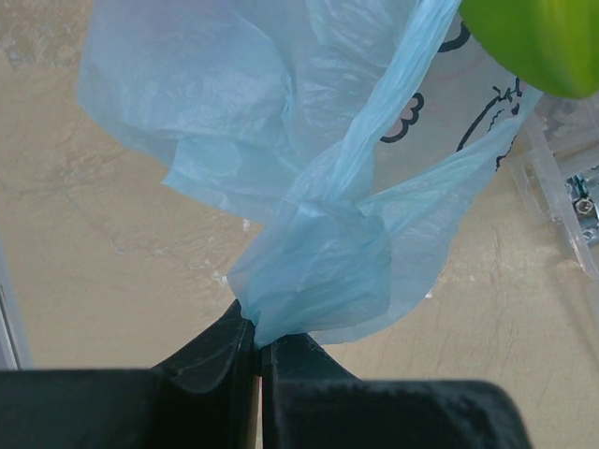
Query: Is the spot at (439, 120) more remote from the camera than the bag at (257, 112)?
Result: yes
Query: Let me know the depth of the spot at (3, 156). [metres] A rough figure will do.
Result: The spot at (3, 156) lies at roughly 0.31 m from the camera.
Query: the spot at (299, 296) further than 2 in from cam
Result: yes
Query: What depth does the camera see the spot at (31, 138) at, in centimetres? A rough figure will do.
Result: The spot at (31, 138) has a depth from the camera of 30 cm.
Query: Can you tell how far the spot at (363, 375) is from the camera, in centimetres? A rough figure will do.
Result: The camera is separated from the spot at (363, 375) by 31 cm.
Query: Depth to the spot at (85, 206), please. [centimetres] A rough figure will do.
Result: From where the picture was taken, the spot at (85, 206) is about 31 cm away.
